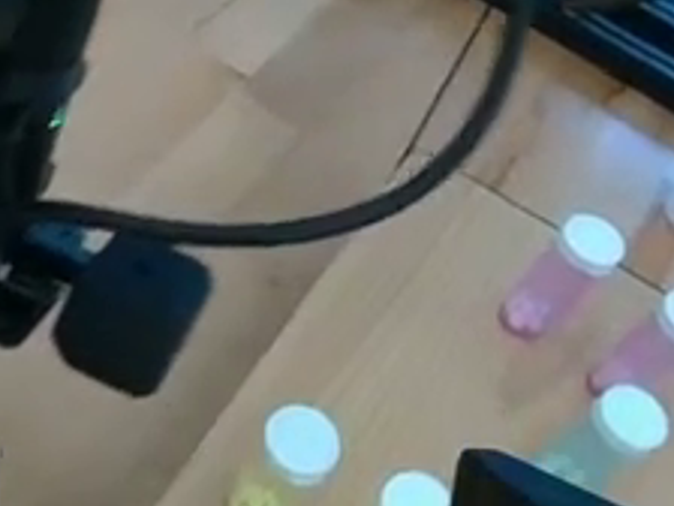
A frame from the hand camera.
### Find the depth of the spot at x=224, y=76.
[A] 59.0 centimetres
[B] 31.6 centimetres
A

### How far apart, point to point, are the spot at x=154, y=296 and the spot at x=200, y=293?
1.8 centimetres.

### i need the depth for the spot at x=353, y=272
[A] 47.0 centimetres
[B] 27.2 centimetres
A

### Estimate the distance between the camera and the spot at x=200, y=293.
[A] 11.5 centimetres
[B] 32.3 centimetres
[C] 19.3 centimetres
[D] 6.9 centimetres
B

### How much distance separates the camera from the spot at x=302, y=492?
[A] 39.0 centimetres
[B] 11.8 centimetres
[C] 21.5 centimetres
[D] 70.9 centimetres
A

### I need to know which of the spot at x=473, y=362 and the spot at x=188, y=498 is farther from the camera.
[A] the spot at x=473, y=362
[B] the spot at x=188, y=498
A

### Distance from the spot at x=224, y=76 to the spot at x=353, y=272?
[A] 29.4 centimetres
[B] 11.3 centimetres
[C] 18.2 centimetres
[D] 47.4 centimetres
C

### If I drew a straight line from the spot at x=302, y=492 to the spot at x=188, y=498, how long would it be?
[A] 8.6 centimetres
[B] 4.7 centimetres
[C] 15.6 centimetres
B

